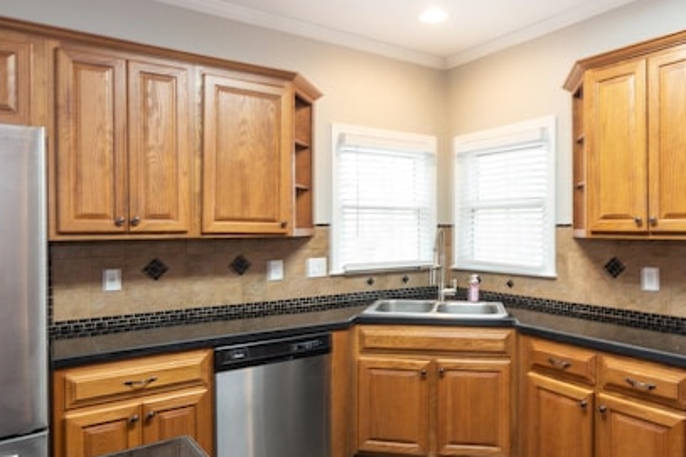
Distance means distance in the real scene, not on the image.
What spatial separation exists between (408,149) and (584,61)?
4.63 feet

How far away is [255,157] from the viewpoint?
10.1ft

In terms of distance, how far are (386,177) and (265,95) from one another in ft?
3.64

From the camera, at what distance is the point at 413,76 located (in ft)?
13.1

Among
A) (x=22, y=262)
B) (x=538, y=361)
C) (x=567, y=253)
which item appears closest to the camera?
(x=22, y=262)

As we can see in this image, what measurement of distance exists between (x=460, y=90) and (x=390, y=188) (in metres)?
0.92

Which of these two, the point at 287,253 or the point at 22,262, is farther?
the point at 287,253

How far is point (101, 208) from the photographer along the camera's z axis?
2687mm

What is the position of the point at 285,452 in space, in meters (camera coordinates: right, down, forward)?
(-0.29, 1.15, 2.84)

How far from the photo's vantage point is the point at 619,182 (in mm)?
2621

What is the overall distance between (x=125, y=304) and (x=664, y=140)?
2.82 metres

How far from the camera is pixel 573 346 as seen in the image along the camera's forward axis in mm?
2531

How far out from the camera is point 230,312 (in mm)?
3314

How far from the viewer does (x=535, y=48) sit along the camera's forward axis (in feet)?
11.3

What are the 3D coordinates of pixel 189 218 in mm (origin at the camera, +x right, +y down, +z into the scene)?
(-768, -48, 2904)

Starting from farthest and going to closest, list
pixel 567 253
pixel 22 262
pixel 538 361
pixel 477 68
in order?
pixel 477 68 → pixel 567 253 → pixel 538 361 → pixel 22 262

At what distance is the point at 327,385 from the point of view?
2.98 meters

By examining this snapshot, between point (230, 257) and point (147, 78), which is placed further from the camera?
point (230, 257)

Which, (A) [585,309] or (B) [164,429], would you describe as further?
(A) [585,309]

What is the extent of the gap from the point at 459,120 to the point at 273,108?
152cm

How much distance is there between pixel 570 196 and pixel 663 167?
2.64ft

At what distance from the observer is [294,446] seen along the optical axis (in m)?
2.87

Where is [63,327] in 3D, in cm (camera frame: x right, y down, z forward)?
(-137, 49, 287)
